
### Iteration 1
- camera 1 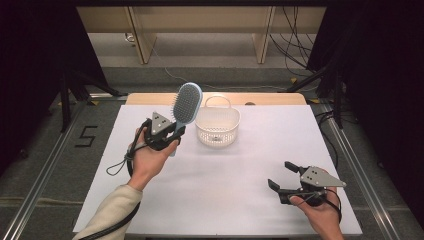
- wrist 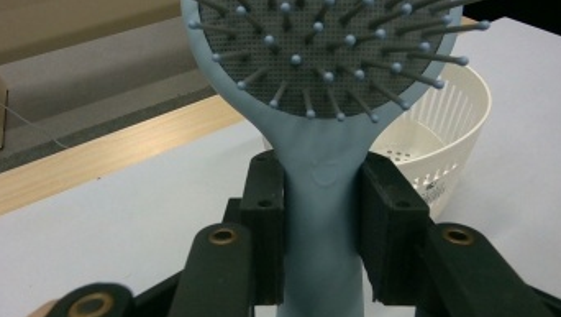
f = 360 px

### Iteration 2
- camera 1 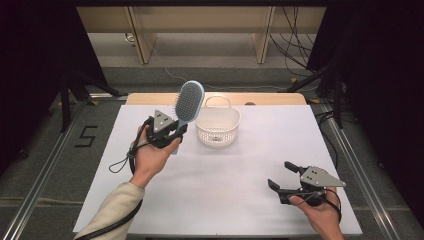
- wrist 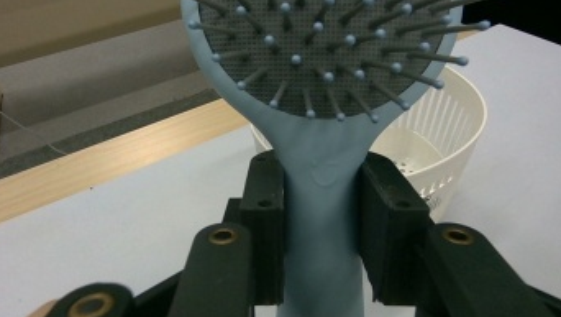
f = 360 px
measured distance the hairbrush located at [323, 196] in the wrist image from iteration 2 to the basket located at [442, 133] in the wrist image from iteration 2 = 23.4 cm
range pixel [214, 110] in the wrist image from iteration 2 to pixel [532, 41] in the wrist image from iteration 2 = 45.8 cm
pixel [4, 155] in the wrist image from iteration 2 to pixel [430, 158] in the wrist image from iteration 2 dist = 174.0 cm
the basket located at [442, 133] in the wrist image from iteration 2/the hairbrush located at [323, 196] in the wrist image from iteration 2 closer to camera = the hairbrush
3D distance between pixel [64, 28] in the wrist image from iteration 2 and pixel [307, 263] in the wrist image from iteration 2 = 162.2 cm
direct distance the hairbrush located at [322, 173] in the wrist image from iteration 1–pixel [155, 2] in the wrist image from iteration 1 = 162.4 cm
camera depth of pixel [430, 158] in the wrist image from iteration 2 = 31.2 cm
